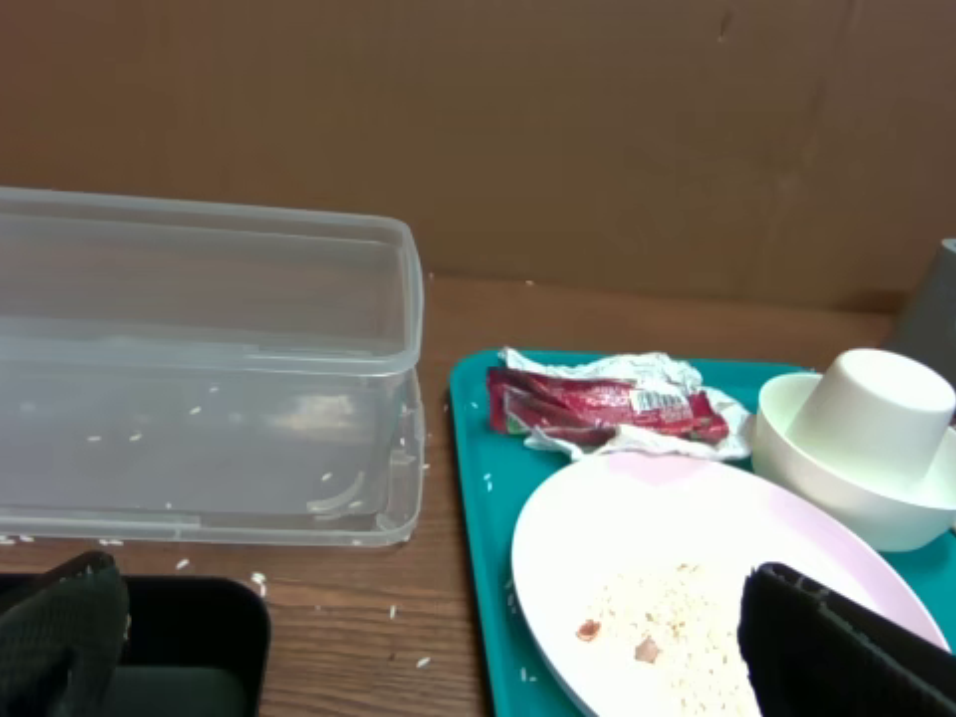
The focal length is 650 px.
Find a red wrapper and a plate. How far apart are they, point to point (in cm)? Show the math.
Red wrapper: pixel (578, 409), depth ≈ 37.7 cm
Plate: pixel (630, 514), depth ≈ 33.6 cm
Gap in the image plane ≈ 5.5 cm
Depth gap = 37.7 - 33.6 = 4.1 cm
Total distance = sqrt(gap in the image plane^2 + depth gap^2) = sqrt(5.5^2 + 4.1^2) = 6.9 cm
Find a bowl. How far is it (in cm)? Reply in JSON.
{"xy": [897, 518], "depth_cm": 31.8}
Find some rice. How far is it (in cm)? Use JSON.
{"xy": [662, 614], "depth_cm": 28.9}
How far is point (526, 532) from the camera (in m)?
0.302
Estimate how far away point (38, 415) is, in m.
0.282
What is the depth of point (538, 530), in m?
0.307
